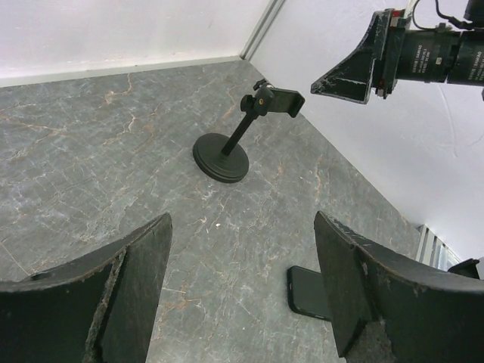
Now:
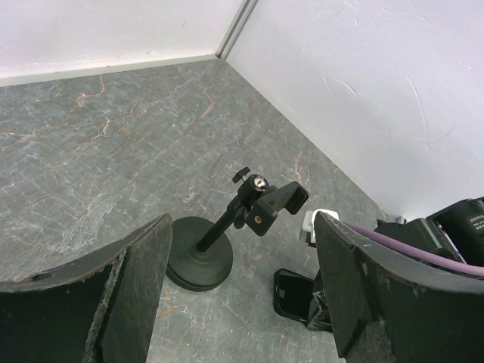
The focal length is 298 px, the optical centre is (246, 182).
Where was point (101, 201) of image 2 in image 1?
[124, 194]
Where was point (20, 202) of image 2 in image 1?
[50, 191]
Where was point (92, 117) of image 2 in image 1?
[119, 114]
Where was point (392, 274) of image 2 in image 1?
on the gripper
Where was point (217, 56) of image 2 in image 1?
[241, 57]
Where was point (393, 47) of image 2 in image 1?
hidden
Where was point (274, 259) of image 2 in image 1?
[290, 260]
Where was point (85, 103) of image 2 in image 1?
[112, 101]
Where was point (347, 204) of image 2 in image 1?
[367, 209]
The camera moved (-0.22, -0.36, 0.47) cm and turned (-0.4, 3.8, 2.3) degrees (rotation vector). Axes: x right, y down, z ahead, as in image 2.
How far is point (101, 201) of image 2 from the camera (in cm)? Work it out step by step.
Match in image 1: (124, 194)
Lens distortion: small
With the camera's turn undone = (124, 194) rotated by (0.4, -3.8, -2.3) degrees = (101, 198)
Parallax in y = 198 - 201 = -3 px, too small to triangulate
Depth by eye: about 40.6 cm
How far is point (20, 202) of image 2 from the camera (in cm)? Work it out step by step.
Match in image 1: (50, 191)
Lens distortion: small
With the camera's turn undone = (50, 191) rotated by (0.4, -3.8, -2.3) degrees = (21, 198)
Parallax in y = 198 - 202 = -4 px, too small to triangulate
Depth by eye: about 35.1 cm
